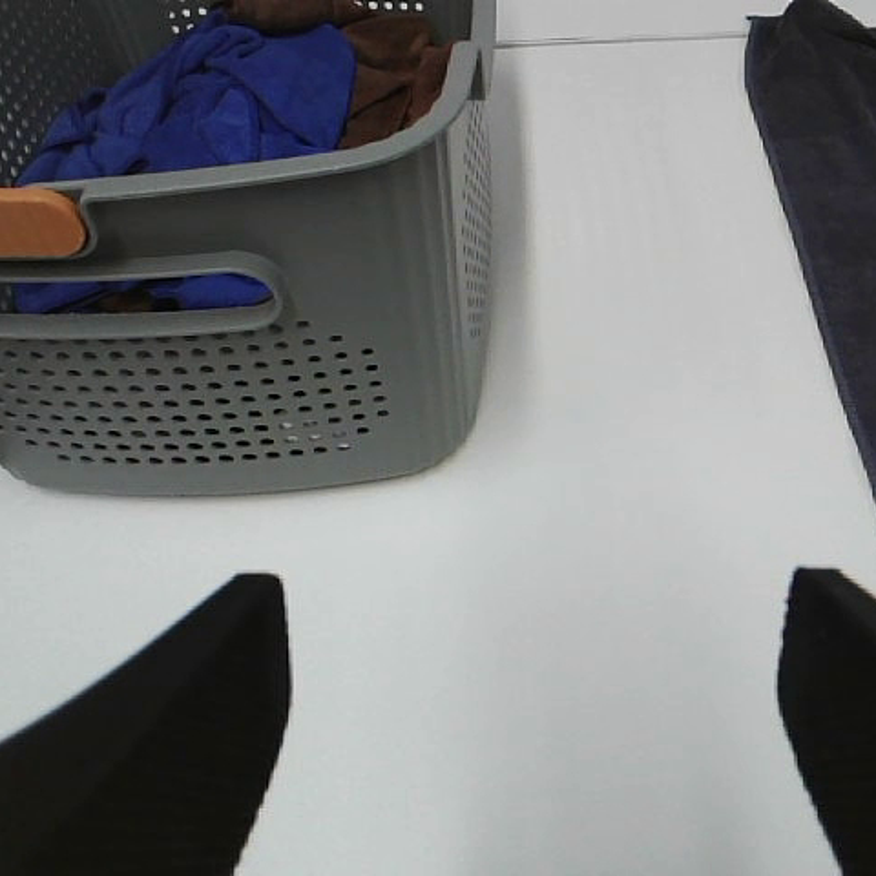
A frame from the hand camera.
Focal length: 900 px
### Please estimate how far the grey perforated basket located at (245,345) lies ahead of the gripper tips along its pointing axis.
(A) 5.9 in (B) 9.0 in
(B)

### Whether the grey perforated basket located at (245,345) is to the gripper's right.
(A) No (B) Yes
(A)

